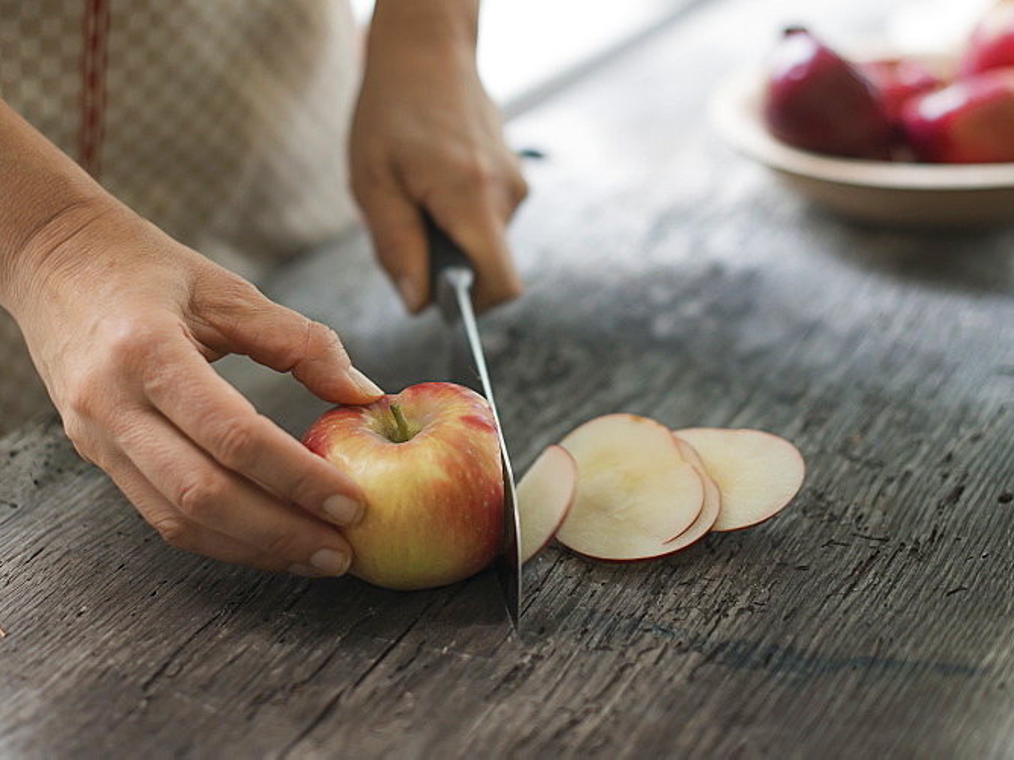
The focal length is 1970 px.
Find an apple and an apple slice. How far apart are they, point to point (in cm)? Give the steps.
Apple: pixel (419, 483), depth ~ 73.6 cm
Apple slice: pixel (630, 490), depth ~ 79.3 cm
Gap across the image ~ 8.4 cm
Depth gap = 79.3 - 73.6 = 5.7 cm
Total distance = sqrt(gap across the image**2 + depth gap**2) = sqrt(8.4**2 + 5.7**2) = 10.2 cm
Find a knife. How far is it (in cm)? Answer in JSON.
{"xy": [474, 378], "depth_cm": 82.6}
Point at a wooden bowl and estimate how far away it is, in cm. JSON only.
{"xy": [935, 179], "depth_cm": 97.6}
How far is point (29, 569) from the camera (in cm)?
76.3
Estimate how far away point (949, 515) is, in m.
0.788
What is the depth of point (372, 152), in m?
0.935
